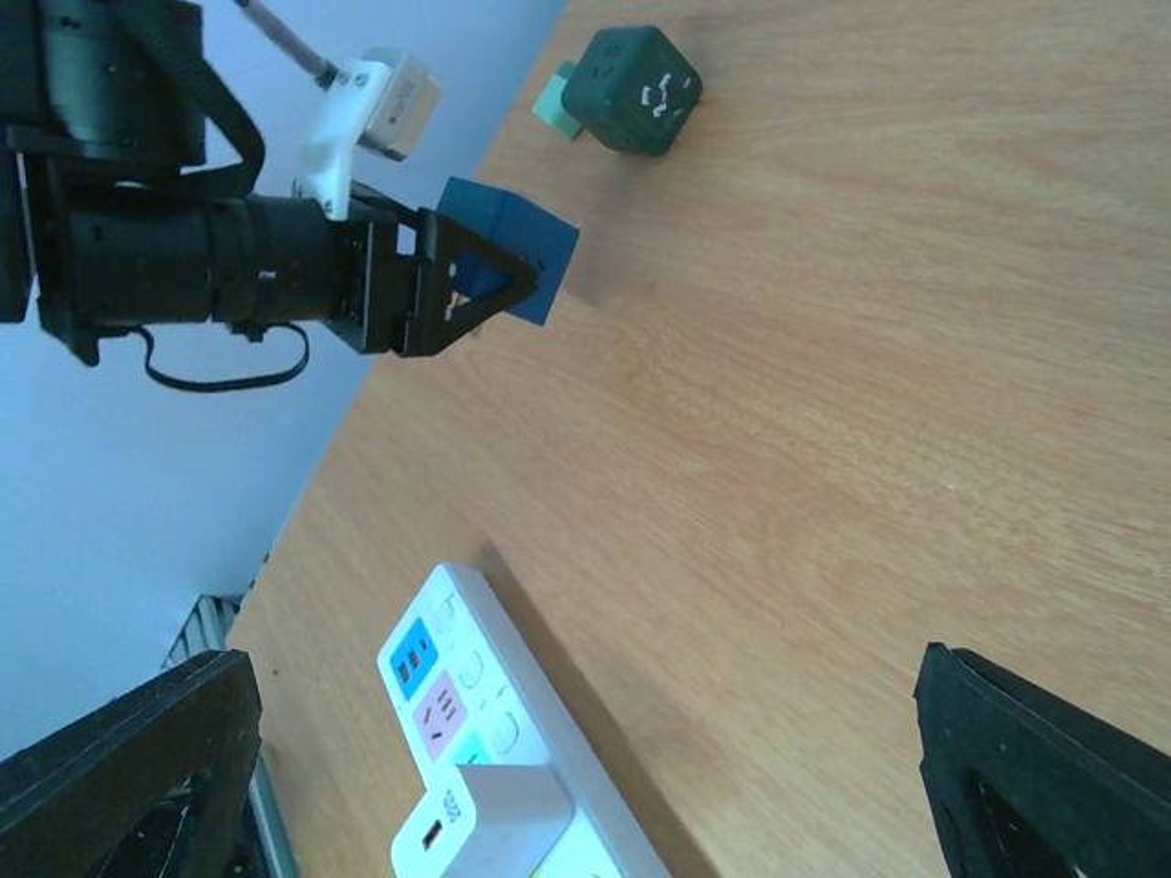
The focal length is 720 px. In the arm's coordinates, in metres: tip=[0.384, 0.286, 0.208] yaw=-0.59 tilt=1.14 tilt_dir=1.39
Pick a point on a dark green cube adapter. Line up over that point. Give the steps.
Dark green cube adapter: at (632, 90)
Spot straight below the gripper: (1000, 786)
Error right in the image ≈ -0.085 m
Error up in the image ≈ 0.366 m
Image right, in the arm's axes = (cos(yaw), sin(yaw)) = (cos(-0.59), sin(-0.59)) = (0.831, -0.556)
Image up, in the arm's axes = (-sin(yaw), cos(yaw)) = (0.556, 0.831)
Move = error right × image right + error up × image up = -0.085 × (0.831, -0.556) + 0.366 × (0.556, 0.831) = (0.133, 0.351) m
New position = tip + move = (0.384, 0.286) + (0.133, 0.351) = (0.517, 0.637) m
Length of the move = √(0.133² + 0.351²) = 0.375 m
Lined up already (within 0.02 m)? 0.375 ≥ 0.02, so no
